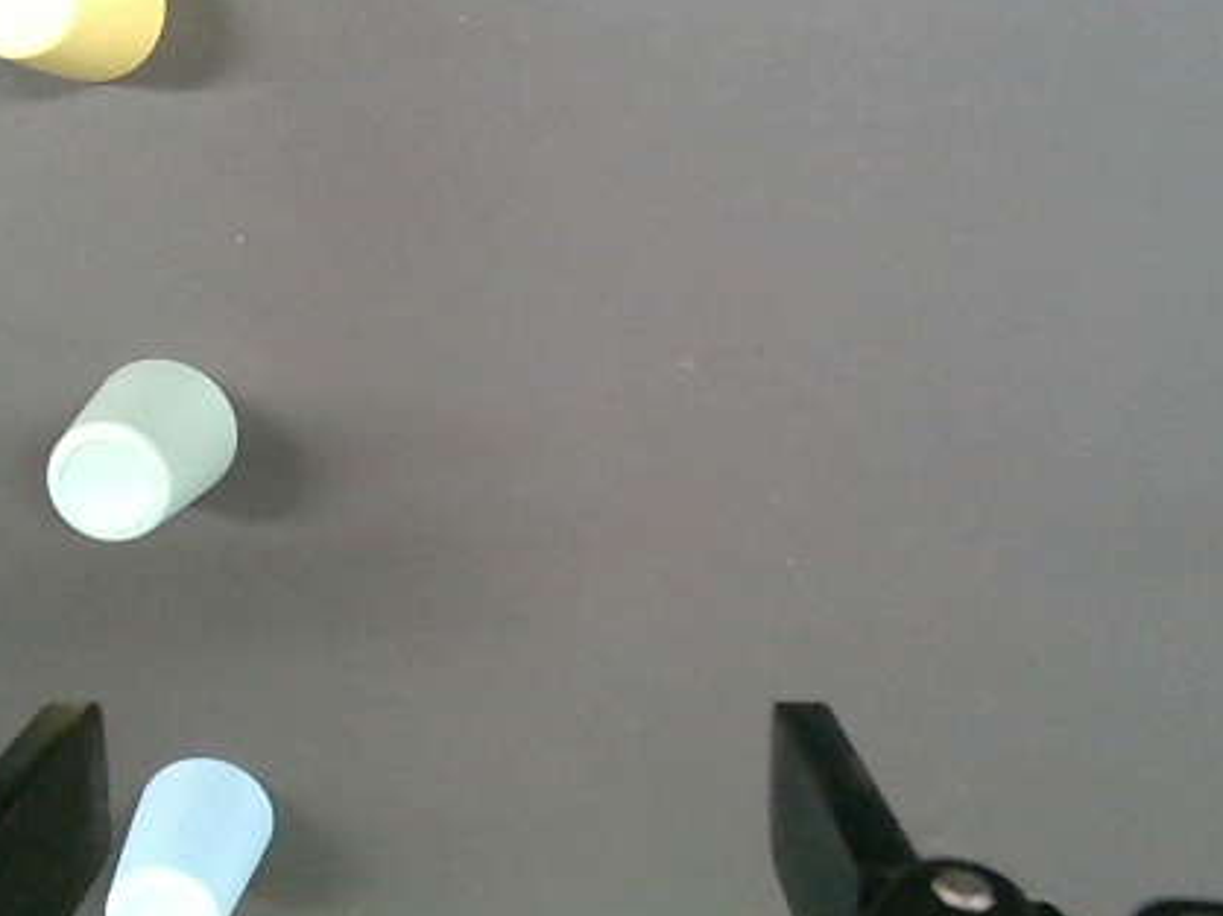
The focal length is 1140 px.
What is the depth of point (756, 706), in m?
0.618
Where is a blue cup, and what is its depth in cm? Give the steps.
Location: (188, 864)
Edge pixels: (127, 835), (245, 894)
Size in pixels = √((245 - 127)² + (894 - 835)²) = 132 px
True size ≈ 6.7 cm
Distance from the camera = focal length × true size / size in pixels = 1140 × 6.7 / 132 = 57.9 cm
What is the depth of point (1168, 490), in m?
0.587
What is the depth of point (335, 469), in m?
0.590
